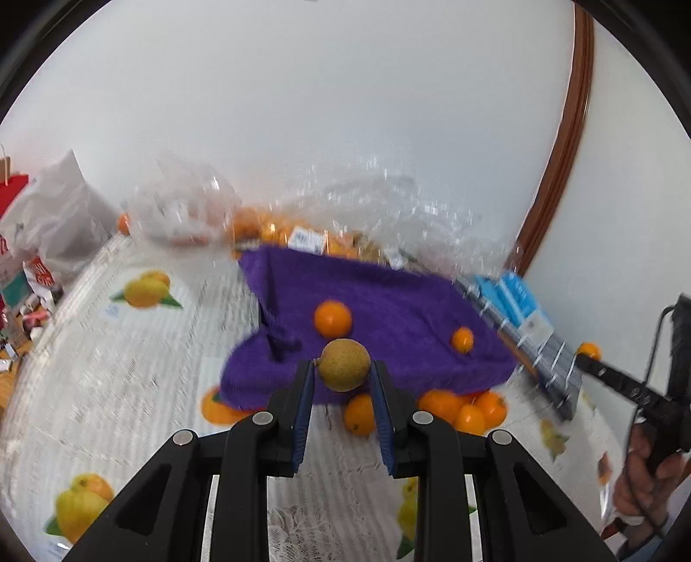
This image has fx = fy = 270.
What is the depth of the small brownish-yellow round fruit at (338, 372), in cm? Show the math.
True size ≈ 2.5 cm
Endpoints: (329, 389), (357, 342)
Size in the image = √((357 − 329)² + (389 − 342)²) = 55 px
Distance from the camera = focal length × true size ÷ size in the image = 270 × 2.5 ÷ 55 = 12.3 cm
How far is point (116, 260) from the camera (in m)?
0.254
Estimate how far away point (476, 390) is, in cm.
27.9
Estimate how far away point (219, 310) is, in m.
0.262
